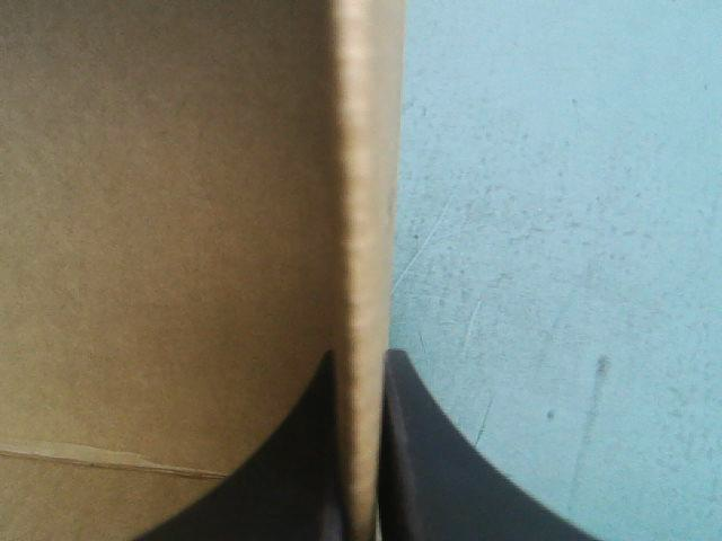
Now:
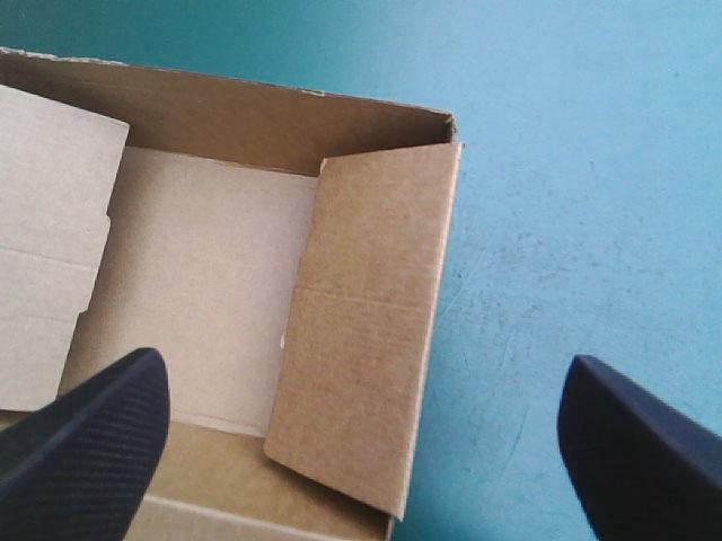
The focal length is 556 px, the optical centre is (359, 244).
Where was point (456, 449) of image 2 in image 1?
hidden
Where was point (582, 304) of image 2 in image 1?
[559, 272]
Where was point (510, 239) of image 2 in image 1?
[477, 192]
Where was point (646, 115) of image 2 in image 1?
[640, 45]
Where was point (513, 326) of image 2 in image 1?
[478, 298]
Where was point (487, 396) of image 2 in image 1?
[446, 382]
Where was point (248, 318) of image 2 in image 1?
hidden
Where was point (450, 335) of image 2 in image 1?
[403, 309]
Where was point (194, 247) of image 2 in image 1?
hidden
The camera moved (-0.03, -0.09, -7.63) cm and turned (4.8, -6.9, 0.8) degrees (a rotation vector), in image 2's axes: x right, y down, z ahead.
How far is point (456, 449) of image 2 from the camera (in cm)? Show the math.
Same point in image 1: hidden, so can't triangulate
Depth by eye ≈ 34.5 cm
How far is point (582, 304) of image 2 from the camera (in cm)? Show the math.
Same point in image 1: (559, 272)
Lens distortion: small
With the camera's turn undone = (559, 272) rotated by (-4.8, 6.9, -0.8) degrees = (641, 318)
Shift in x = 641 - 582 = 59 px
Pixels from centre = 641 - 359 = 282 px
Depth = (focal length × move right - pixels from centre × move ahead) / shift = (556 × (-0.03) - 282 × (-7.63)) / 59 = (-16.68 - (-2151.66)) / 59 = 2134.98 / 59 = 36.2 cm
